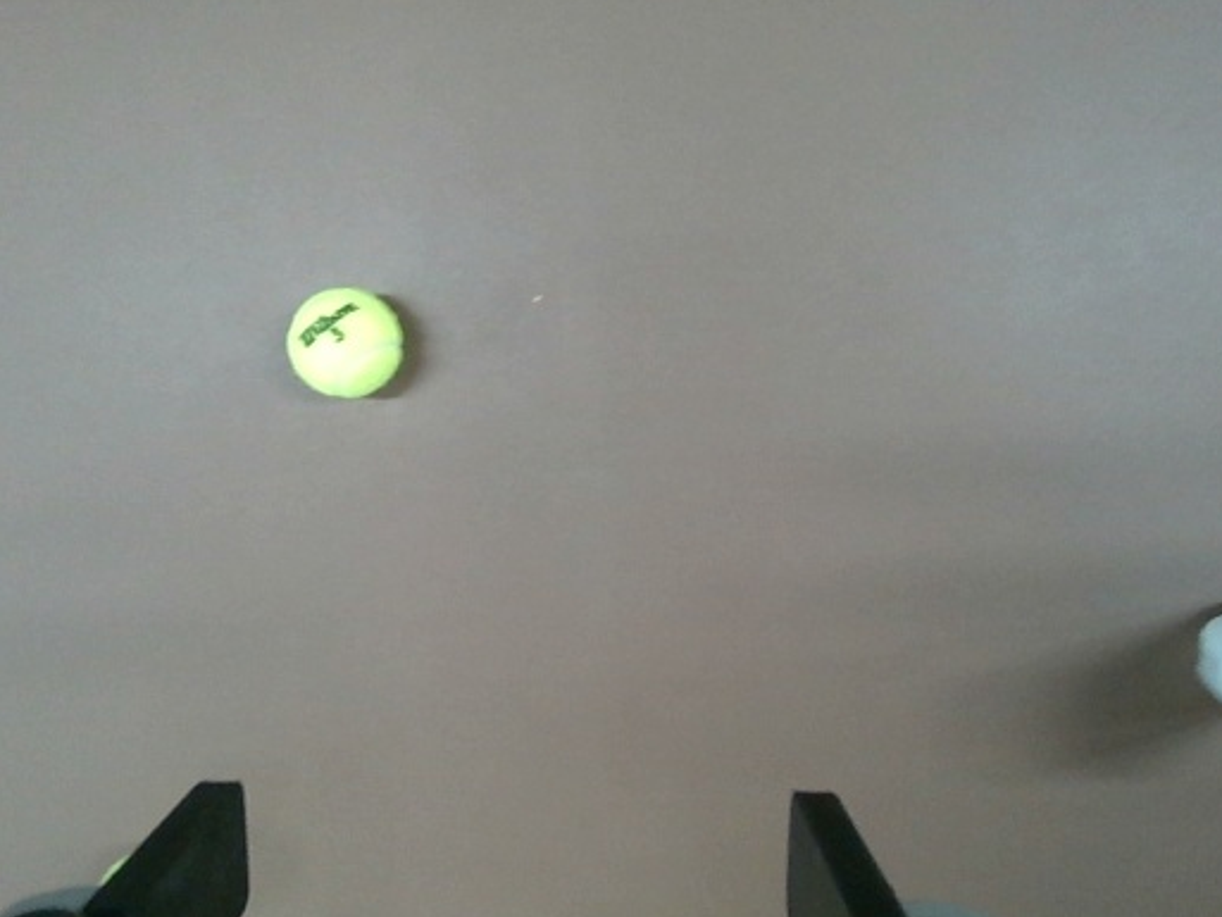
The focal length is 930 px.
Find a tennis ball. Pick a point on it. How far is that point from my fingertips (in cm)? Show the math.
Where the fingertips would meet: at (518, 842), depth ≈ 16.4 cm
Tennis ball: at (344, 329), depth ≈ 55.3 cm
Ahead = object depth − fingertip depth = 55.3 − 16.4 = 38.9 cm
Right of the fingertips ≈ -12.9 cm
Down from the fingertips ≈ -16.1 cm
Total distance = √(ahead² + right² + down²) = √(38.9² + (-12.9)² + (-16.1)²) = 44.0 cm
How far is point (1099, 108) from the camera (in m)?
0.556
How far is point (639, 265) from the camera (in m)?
0.592
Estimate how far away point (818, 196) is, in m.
0.577
